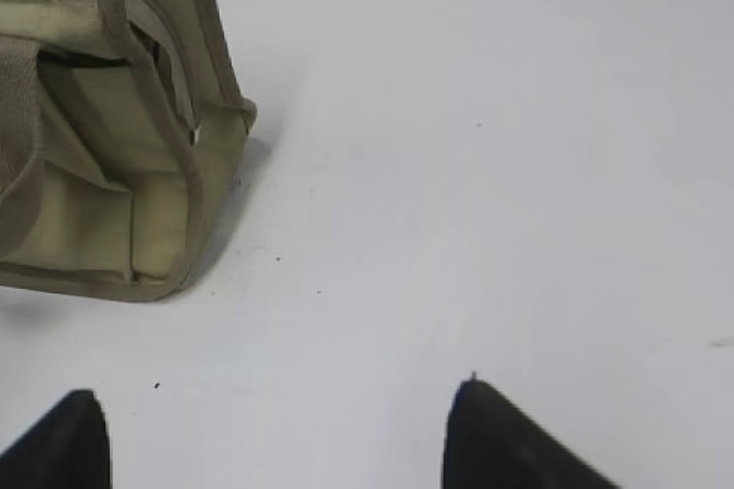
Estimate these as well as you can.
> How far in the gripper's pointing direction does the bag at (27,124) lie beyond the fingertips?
Approximately 0.232 m
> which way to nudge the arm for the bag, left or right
Left
